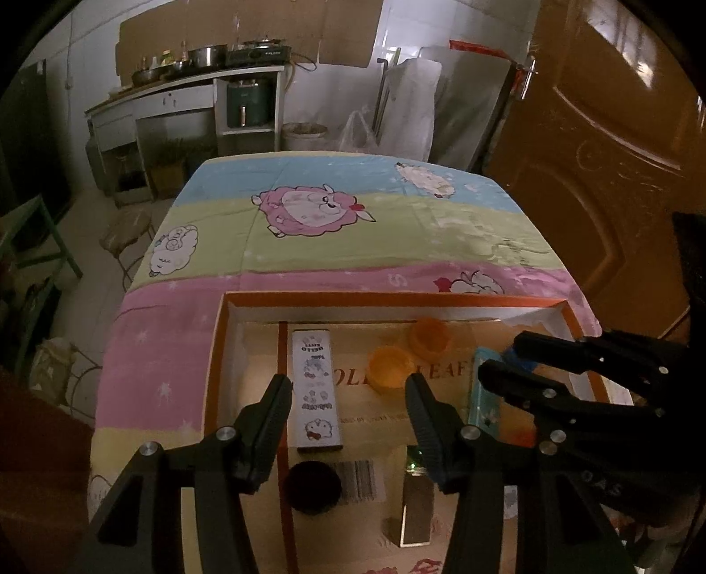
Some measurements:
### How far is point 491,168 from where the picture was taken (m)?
About 0.885 meters from the camera.

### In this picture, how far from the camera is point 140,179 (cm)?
The camera is 125.1 centimeters from point 140,179.

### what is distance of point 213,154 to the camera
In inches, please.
It's roughly 52.4 inches from the lens.

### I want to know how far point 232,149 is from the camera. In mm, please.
1313 millimeters.

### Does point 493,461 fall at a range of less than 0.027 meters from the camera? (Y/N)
N.

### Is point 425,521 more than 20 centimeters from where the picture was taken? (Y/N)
N.

